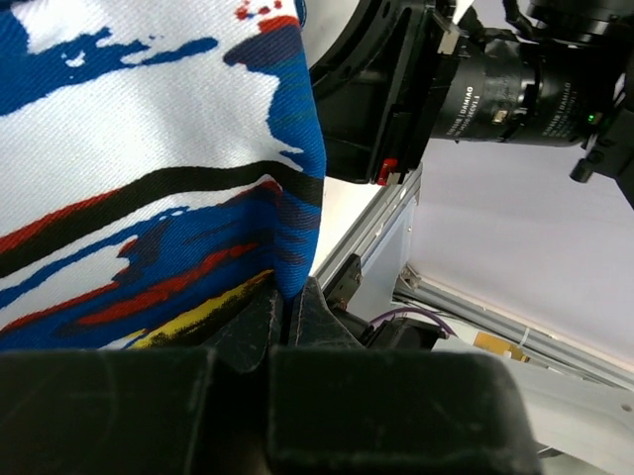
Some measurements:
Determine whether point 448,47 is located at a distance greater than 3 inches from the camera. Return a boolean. true
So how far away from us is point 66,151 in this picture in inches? 3.7
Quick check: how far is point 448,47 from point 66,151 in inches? 6.2
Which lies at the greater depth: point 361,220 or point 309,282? point 361,220
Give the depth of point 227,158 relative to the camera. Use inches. 4.4
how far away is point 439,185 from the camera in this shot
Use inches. 23.9
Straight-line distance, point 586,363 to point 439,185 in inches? 15.8
